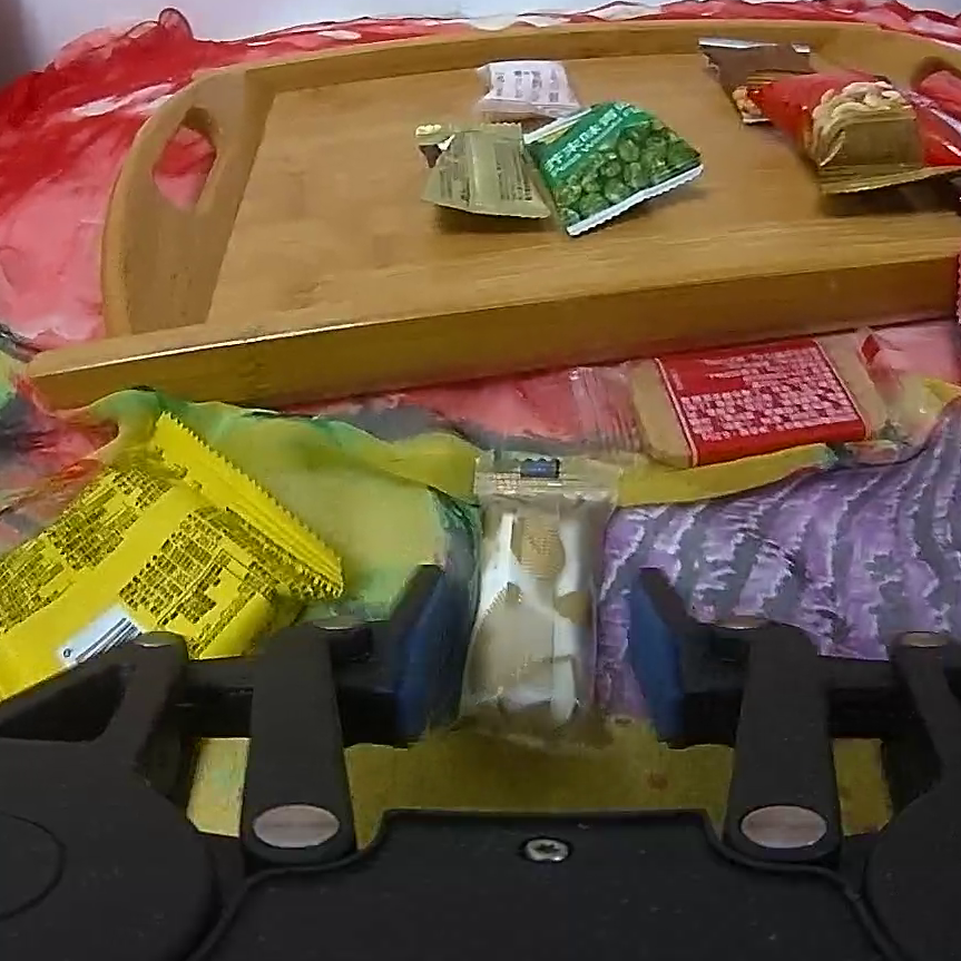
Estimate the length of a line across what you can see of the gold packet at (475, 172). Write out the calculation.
Physical span ≈ 3.5 cm
Opposite edges: (426, 176), (530, 169)
Span in pixels = √((530 − 426)² + (176 − 169)²) = 104 px
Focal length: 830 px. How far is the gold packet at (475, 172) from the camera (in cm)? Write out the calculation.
Distance from the camera = focal length × physical span / span in pixels = 830 × 3.5 / 104 = 27.9 cm
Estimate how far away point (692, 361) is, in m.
0.213
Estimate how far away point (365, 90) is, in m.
0.380
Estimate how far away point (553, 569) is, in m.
0.150
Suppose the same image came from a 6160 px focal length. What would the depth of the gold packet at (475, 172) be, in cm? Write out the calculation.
Distance from the camera = focal length × physical span / span in pixels = 6160 × 3.5 / 104 = 207.3 cm
